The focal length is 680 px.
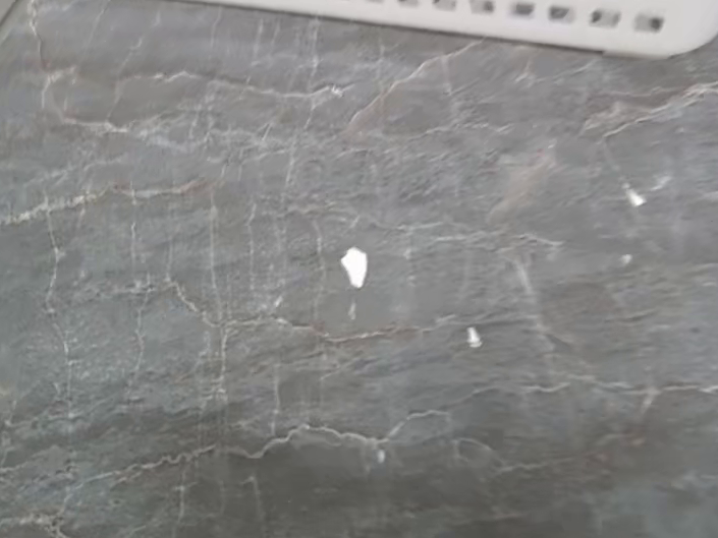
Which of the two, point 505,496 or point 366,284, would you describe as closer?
point 505,496

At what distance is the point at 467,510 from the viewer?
0.460 ft

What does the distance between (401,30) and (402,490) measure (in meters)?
0.130

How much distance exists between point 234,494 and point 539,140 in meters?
0.113

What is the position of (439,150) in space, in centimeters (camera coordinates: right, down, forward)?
(2.2, -3.1, 18.5)

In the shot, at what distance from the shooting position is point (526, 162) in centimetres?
17.9

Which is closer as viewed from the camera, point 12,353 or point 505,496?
point 505,496

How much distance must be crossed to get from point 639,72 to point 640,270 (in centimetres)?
6.0

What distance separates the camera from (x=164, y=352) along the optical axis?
6.63 inches

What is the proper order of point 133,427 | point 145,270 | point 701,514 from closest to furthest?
point 701,514 → point 133,427 → point 145,270

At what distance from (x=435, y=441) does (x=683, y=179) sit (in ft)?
0.288

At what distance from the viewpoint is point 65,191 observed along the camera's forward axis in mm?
199

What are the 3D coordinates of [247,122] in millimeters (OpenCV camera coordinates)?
(-33, -41, 201)

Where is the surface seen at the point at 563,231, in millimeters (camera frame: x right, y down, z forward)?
(50, -9, 168)

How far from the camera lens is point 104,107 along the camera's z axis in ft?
0.704

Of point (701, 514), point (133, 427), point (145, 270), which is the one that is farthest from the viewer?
point (145, 270)

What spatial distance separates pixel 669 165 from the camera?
0.566 ft

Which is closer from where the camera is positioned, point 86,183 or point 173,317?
point 173,317

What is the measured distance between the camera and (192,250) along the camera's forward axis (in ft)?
0.595

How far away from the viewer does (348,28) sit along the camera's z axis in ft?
0.699

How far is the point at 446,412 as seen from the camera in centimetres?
15.0

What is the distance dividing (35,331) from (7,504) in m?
0.041
